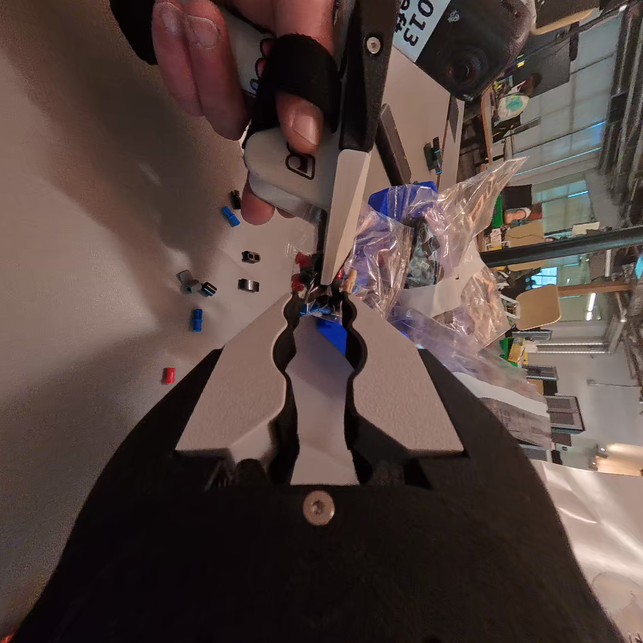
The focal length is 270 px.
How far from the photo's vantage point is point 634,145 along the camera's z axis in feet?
15.495

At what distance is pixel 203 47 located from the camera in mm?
119

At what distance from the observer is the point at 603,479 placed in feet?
0.975

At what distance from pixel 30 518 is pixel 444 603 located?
0.589ft

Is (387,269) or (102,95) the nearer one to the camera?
(102,95)

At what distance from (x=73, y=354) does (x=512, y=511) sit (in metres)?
0.186

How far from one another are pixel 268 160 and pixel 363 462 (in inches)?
13.24

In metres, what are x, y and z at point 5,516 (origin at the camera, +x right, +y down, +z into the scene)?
(-0.138, 0.085, 0.118)

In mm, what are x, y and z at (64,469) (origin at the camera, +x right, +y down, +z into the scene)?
(-127, 73, 133)

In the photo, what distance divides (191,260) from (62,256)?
0.067 metres

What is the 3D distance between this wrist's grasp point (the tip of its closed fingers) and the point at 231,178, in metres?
0.141

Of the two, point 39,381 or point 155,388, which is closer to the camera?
point 39,381

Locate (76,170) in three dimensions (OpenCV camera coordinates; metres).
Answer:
(-0.129, -0.080, 0.143)

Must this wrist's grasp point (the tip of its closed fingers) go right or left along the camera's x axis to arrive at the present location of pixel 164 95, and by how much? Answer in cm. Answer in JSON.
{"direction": "left", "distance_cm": 10.6}

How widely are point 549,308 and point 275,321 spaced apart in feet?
6.909

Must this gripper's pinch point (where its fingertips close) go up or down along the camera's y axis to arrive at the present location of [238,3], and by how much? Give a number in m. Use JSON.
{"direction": "up", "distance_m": 0.127}

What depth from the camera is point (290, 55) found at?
0.351 feet

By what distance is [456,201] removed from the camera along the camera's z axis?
0.289m

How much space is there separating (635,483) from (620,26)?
300.17 inches

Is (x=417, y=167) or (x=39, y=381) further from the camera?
(x=417, y=167)

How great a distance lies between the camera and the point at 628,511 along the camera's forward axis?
27.8cm

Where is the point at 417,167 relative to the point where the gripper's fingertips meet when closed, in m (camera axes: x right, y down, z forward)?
(0.219, -0.336, 0.463)

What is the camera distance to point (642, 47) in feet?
13.409

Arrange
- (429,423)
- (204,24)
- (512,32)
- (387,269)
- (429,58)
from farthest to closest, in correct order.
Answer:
(387,269) > (429,58) > (512,32) > (204,24) > (429,423)

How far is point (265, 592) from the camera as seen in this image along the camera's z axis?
0.040 m

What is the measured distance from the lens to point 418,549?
0.045 meters

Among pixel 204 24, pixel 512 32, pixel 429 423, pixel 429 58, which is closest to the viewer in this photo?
pixel 429 423
